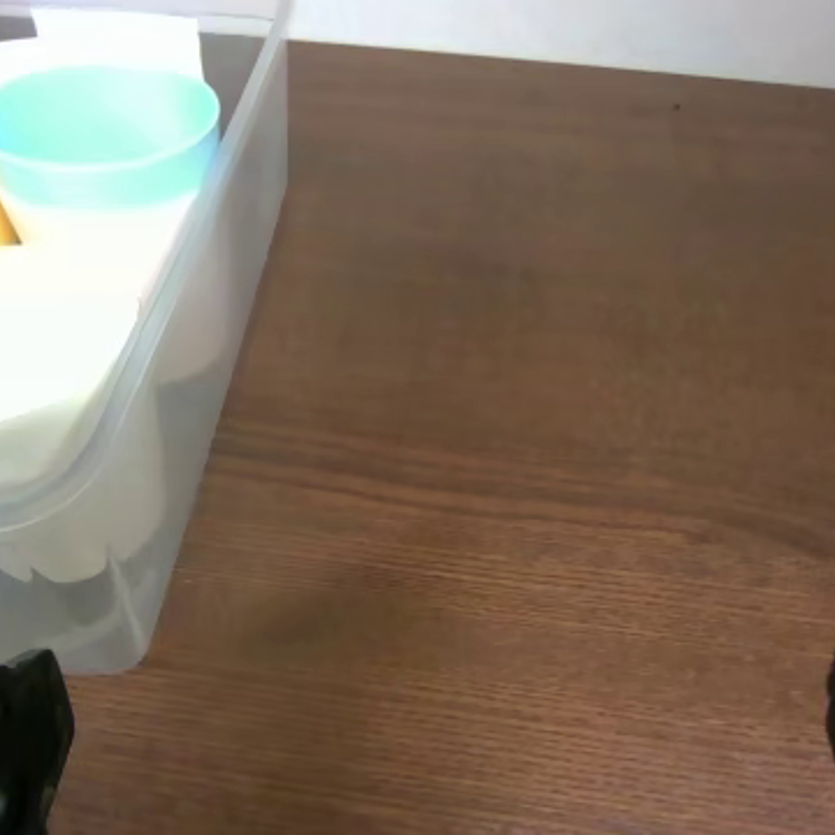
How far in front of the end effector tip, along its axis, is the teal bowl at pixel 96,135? Looks like 20.9 cm.
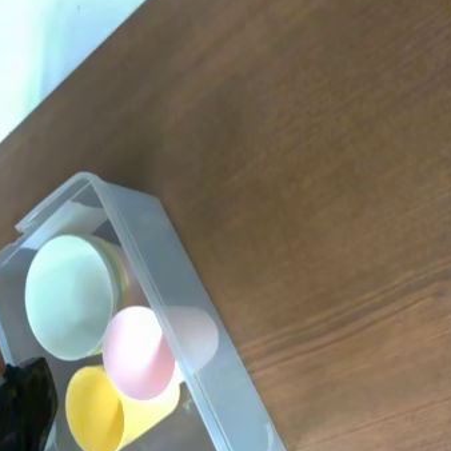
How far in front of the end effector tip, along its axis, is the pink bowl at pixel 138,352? Looks like 20.1 cm.
